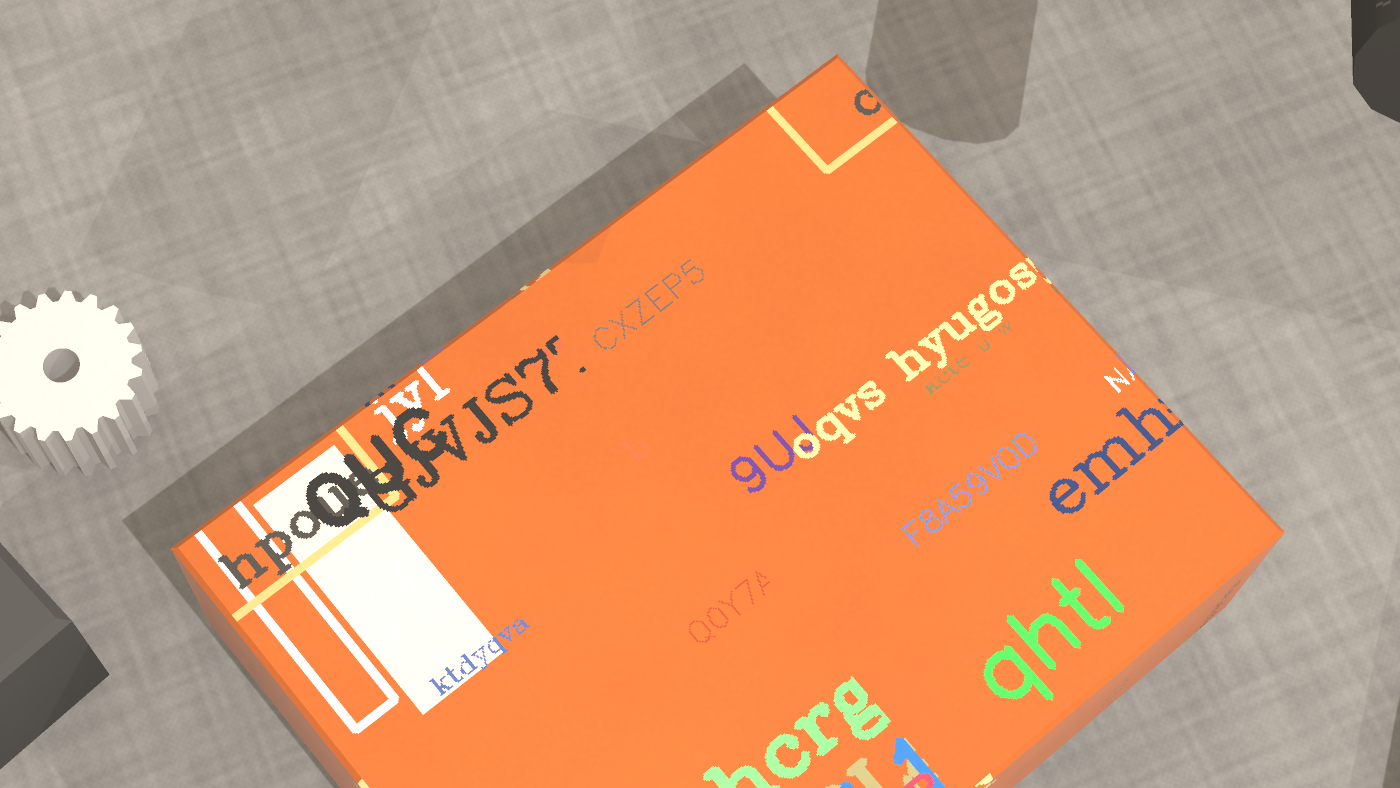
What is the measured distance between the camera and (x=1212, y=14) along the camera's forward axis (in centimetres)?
43.9

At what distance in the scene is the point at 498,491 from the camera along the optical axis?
1.197 feet

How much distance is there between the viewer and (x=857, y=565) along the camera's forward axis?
0.36m

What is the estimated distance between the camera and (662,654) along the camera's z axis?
0.36 metres

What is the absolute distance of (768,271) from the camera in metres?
0.38

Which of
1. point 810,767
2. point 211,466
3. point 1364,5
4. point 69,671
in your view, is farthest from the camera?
point 211,466

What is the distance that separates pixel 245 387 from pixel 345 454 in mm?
51

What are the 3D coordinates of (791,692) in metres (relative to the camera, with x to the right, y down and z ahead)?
(0.012, 0.040, 0.356)

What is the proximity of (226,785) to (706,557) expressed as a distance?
8.3 centimetres

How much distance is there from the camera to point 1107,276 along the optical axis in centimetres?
42.2

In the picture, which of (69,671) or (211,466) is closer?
(69,671)

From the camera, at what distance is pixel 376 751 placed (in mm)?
352

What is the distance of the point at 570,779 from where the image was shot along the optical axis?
35.1 cm

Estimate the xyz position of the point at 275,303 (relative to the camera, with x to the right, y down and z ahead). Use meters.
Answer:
(-0.066, -0.014, 0.416)

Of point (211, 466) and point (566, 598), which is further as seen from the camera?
point (211, 466)

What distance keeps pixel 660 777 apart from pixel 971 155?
127 millimetres

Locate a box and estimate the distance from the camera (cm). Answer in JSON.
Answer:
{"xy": [739, 503], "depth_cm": 36.5}

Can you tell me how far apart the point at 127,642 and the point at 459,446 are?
67 millimetres
